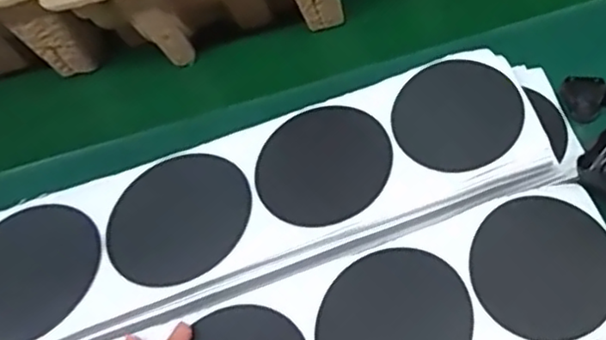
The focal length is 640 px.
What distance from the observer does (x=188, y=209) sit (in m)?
0.467

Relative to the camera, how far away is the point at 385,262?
0.415 metres

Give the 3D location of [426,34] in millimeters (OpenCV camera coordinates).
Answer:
(121, -133, 608)

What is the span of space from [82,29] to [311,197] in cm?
27.8

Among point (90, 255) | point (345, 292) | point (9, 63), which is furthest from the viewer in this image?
point (9, 63)

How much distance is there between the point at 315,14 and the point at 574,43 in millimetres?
233

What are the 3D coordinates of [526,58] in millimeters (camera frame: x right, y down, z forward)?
(188, -93, 506)

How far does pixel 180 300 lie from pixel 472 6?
0.380 metres

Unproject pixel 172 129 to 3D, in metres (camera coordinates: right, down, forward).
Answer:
(-0.099, -0.036, 0.560)

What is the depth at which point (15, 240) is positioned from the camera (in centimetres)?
50.3

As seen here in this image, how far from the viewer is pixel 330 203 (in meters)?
0.438

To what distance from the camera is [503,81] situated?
1.473 ft

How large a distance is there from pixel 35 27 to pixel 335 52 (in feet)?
0.793

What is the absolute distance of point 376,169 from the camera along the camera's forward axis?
1.448ft

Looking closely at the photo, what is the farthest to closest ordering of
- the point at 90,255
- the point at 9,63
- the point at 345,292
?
the point at 9,63, the point at 90,255, the point at 345,292

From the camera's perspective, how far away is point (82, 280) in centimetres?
46.5

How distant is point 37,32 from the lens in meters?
0.591

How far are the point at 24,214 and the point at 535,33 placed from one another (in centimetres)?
40.7

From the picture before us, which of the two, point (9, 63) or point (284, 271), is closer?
point (284, 271)

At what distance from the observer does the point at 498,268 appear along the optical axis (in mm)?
395

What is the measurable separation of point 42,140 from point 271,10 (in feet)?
0.793

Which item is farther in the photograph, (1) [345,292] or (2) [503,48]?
(2) [503,48]
